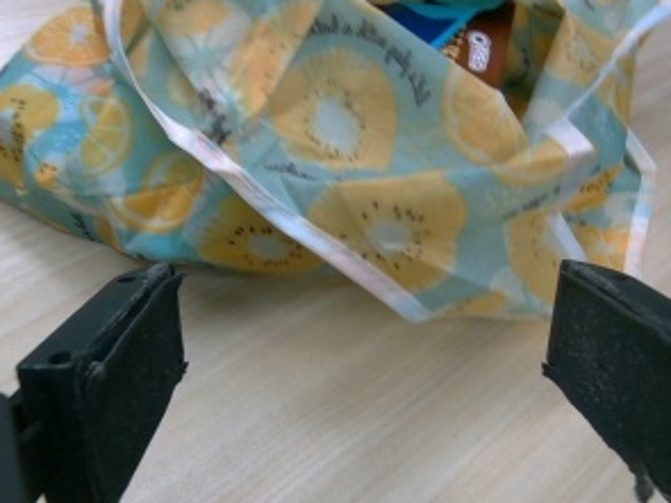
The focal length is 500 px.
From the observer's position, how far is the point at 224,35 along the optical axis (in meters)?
0.169

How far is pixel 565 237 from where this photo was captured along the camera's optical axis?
0.585 ft

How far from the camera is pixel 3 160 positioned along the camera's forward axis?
20.3 centimetres

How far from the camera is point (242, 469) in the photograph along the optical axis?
16.6 centimetres

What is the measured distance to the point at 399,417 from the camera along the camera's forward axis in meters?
0.183

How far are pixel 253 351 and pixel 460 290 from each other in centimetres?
8.6

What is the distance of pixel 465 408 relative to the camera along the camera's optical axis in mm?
188

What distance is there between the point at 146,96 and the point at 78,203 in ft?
0.173

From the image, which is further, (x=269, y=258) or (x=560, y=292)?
(x=269, y=258)

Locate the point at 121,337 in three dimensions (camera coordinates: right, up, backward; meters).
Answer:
(-0.032, -0.013, -0.073)

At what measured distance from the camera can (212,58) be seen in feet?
0.546

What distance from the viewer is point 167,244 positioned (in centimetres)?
17.6

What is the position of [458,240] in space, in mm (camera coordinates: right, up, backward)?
(39, 4, -159)

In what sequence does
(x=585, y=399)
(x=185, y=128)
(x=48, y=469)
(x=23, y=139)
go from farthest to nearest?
(x=23, y=139) > (x=185, y=128) > (x=585, y=399) > (x=48, y=469)

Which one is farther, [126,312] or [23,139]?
[23,139]

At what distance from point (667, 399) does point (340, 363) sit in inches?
5.32

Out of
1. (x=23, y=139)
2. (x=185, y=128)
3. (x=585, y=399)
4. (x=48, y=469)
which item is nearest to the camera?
(x=48, y=469)

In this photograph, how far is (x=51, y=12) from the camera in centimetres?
35.0

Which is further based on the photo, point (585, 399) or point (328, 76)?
point (328, 76)

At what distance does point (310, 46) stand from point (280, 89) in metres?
0.017

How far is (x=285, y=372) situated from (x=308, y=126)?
0.092 meters

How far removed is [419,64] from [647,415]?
0.406ft

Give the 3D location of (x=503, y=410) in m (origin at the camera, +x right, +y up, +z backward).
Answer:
(0.064, -0.061, -0.189)
